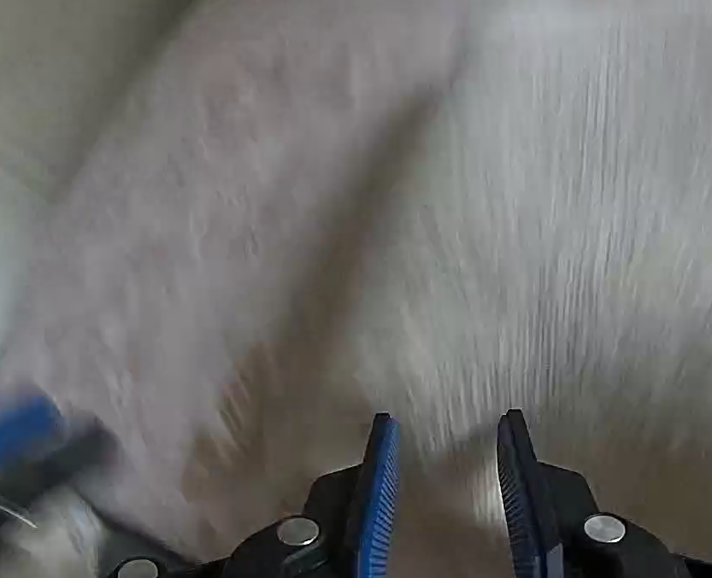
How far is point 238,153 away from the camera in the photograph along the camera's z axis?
41.8cm

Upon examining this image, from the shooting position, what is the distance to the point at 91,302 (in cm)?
45.9

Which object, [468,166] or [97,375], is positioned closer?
[468,166]

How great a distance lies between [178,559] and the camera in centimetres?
29.3

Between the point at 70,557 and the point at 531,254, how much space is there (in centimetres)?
38.4

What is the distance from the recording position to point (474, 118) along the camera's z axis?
10.59 inches

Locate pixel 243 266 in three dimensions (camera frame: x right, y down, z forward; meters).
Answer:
(-0.071, -0.014, 0.329)

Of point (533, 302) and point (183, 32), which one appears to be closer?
point (533, 302)

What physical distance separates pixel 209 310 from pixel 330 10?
341mm

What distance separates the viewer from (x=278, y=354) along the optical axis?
273 mm

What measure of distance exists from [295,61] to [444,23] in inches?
6.39

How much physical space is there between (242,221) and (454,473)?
0.758ft

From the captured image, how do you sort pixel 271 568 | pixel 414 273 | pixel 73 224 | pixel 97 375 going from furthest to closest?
pixel 73 224 → pixel 97 375 → pixel 414 273 → pixel 271 568

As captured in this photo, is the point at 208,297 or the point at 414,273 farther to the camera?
the point at 208,297

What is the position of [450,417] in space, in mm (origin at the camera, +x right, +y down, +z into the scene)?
(36, 50, 200)

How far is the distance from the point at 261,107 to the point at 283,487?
327 mm

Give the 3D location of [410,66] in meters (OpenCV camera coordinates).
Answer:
(0.033, -0.152, 0.340)

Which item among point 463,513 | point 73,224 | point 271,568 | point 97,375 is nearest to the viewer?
point 271,568

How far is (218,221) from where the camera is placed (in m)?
0.38

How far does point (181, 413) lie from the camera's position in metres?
0.30

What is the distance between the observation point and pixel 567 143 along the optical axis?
0.753 feet

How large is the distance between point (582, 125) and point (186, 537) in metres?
0.31

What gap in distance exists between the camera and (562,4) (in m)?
0.29
